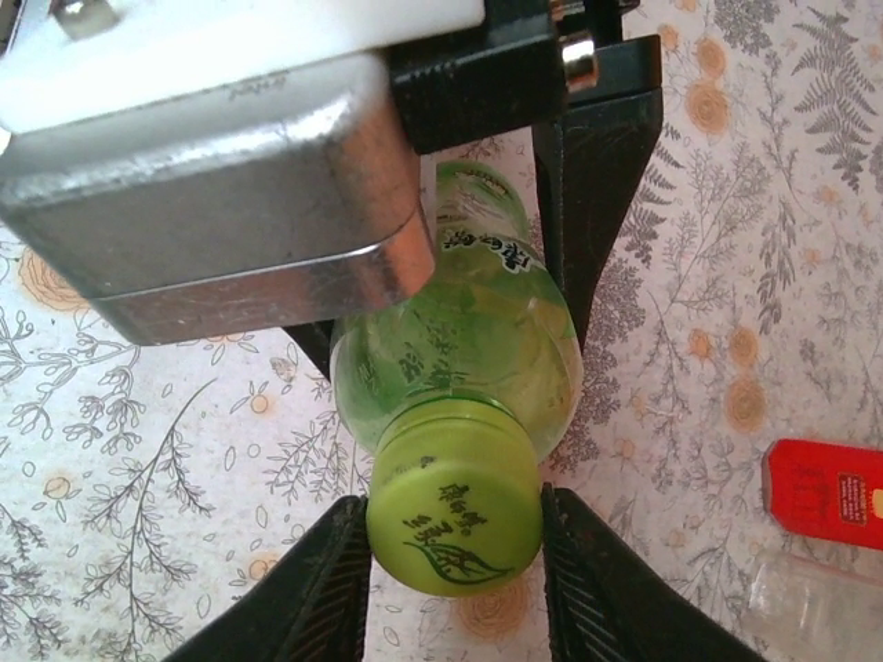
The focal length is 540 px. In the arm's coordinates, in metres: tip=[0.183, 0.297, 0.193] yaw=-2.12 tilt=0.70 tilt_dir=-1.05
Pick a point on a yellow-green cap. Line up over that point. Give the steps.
Yellow-green cap: pixel (454, 517)
Spot straight below the gripper: (454, 515)
Offset right in the image ≈ -0.003 m
Offset up in the image ≈ 0.002 m
Image right, in the arm's axes = (cos(yaw), sin(yaw)) = (cos(-2.12), sin(-2.12)) = (-0.522, -0.853)
Image up, in the arm's axes = (-sin(yaw), cos(yaw)) = (0.853, -0.522)
Move = offset right × image right + offset up × image up = -0.003 × (-0.522, -0.853) + 0.002 × (0.853, -0.522) = (0.003, 0.002) m
New position = tip + move = (0.183, 0.297) + (0.003, 0.002) = (0.186, 0.299) m
Length of the move = √(0.003² + 0.002²) = 0.004 m
Lined up before the move (within 0.02 m)? 0.004 < 0.02, so yes
